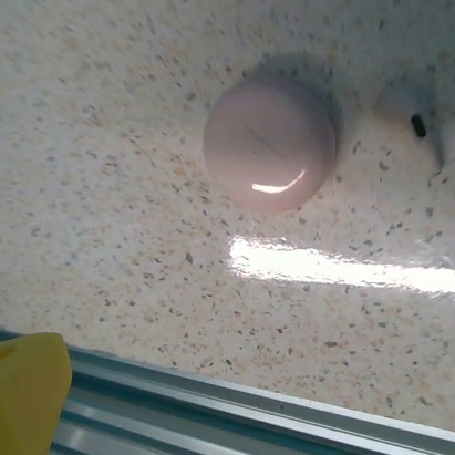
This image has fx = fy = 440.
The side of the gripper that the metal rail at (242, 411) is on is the left.
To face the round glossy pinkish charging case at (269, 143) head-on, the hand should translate 0.1 cm to the left and 2.0 cm up.
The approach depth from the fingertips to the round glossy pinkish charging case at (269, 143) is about 7.9 cm.
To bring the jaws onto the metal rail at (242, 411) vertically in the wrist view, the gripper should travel 11.4 cm down.
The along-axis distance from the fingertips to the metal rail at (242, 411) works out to 7.2 cm.
